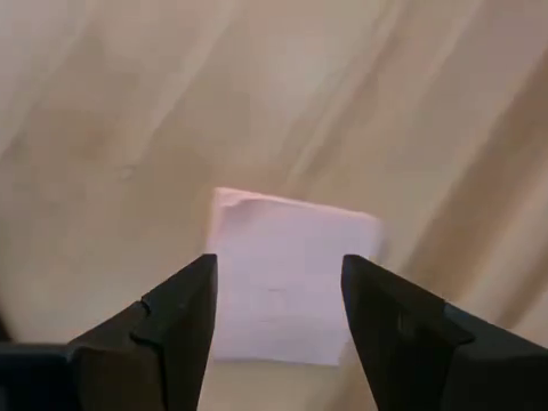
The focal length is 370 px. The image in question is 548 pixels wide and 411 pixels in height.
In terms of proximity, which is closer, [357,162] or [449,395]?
[449,395]

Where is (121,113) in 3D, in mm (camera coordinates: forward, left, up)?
(155, 65, 39)

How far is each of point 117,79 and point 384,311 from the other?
13.8cm

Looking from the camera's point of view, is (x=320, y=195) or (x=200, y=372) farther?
(x=320, y=195)

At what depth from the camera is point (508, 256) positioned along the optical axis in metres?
0.219

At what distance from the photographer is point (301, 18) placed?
0.169 metres

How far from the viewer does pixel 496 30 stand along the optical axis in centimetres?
19.6

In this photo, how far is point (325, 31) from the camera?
6.80 inches

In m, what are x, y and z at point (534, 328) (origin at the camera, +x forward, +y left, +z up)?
(0.232, -0.159, -0.075)

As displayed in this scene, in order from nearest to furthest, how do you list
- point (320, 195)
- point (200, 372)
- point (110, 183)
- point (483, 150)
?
point (200, 372) < point (110, 183) < point (320, 195) < point (483, 150)

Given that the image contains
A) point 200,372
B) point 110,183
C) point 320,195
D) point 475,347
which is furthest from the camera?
point 320,195

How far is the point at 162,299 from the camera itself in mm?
73

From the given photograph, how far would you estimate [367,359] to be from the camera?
3.58 inches

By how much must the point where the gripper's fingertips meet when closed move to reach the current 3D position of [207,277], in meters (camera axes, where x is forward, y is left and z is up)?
(-0.023, 0.019, 0.003)

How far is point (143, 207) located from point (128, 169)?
0.018 metres

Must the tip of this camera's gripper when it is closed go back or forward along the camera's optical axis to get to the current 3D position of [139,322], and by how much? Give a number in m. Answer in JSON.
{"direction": "back", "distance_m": 0.046}

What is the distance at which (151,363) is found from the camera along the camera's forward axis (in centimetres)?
5.2

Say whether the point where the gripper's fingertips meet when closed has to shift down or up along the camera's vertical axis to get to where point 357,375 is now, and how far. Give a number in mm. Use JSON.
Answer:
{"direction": "down", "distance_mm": 73}

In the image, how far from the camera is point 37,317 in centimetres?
15.6

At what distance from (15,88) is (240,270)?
12.4 cm

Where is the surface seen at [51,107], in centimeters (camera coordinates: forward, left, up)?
(14.7, 9.2, 4.0)

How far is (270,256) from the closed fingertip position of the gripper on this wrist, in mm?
72

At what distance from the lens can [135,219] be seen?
162 millimetres

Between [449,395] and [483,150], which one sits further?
[483,150]

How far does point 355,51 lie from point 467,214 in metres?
0.107

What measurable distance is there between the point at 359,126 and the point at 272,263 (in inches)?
3.13

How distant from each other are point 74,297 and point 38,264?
21 mm
